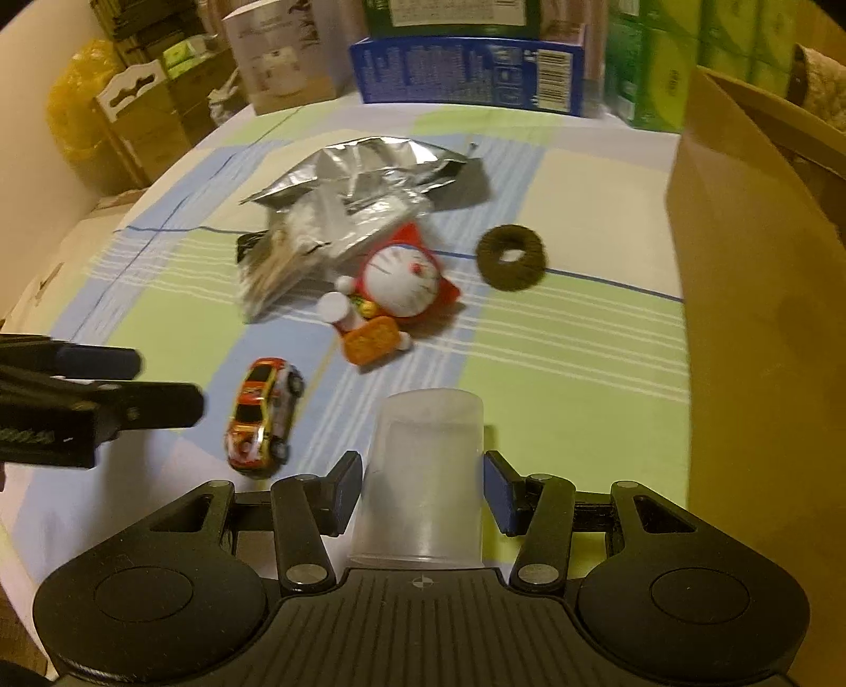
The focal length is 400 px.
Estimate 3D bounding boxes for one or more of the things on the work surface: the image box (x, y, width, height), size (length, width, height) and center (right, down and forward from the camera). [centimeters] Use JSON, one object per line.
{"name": "toy car", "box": [224, 357, 81, 117], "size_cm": [6.1, 2.8, 2.3], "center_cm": [-8.1, 3.7, 19.0]}
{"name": "red and white cat toy", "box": [317, 223, 143, 142], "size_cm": [7.1, 4.0, 4.4], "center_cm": [-1.7, -2.3, 21.0]}

